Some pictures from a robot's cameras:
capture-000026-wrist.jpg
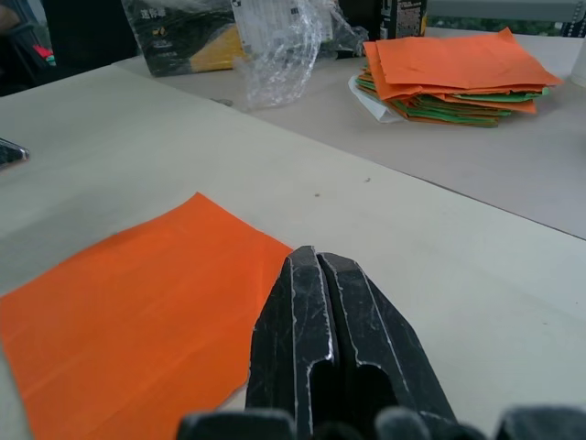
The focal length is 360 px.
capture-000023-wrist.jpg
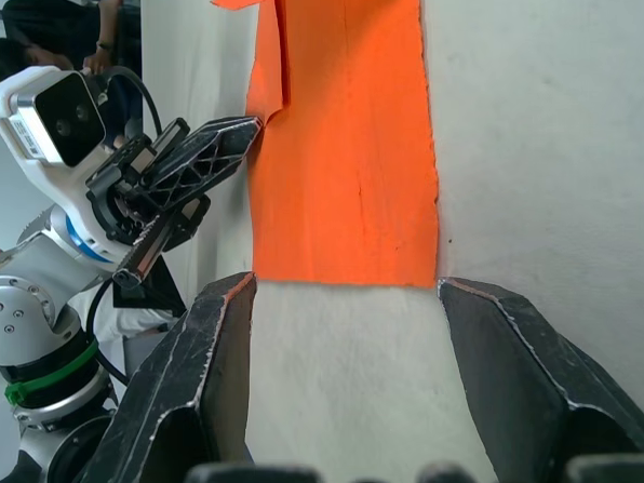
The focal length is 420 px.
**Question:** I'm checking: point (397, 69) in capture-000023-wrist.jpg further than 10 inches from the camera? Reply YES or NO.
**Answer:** NO.

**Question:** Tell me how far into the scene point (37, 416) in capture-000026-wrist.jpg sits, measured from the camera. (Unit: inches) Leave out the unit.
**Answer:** 6.2

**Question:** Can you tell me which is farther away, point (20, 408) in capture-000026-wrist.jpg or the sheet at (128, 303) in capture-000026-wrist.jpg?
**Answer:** sheet at (128, 303) in capture-000026-wrist.jpg

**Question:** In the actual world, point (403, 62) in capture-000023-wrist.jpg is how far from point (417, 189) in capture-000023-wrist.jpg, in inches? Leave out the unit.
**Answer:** 1.5

